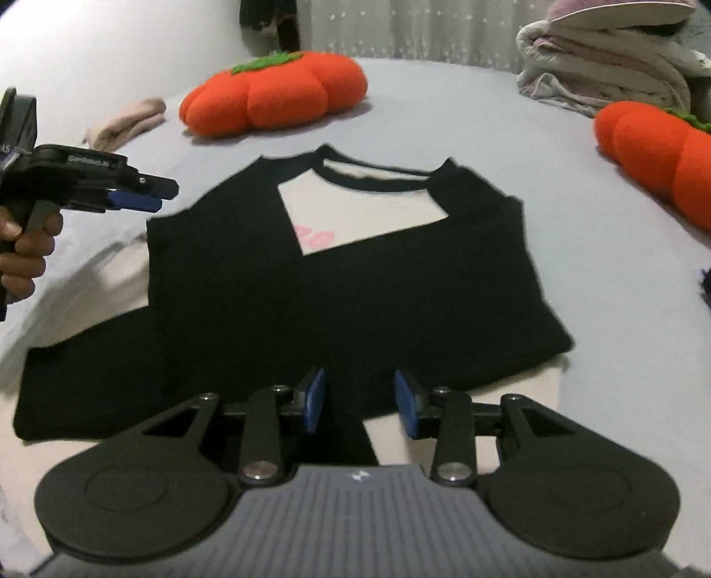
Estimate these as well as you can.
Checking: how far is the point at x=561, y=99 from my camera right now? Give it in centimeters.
around 62.0 cm

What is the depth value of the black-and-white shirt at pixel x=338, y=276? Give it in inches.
around 8.9 in

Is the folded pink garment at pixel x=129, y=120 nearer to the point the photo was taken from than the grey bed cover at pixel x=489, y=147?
no

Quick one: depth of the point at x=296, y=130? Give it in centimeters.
around 47.4 cm

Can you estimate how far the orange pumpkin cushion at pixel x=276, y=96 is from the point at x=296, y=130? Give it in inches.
around 2.7 in

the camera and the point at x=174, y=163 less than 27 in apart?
yes

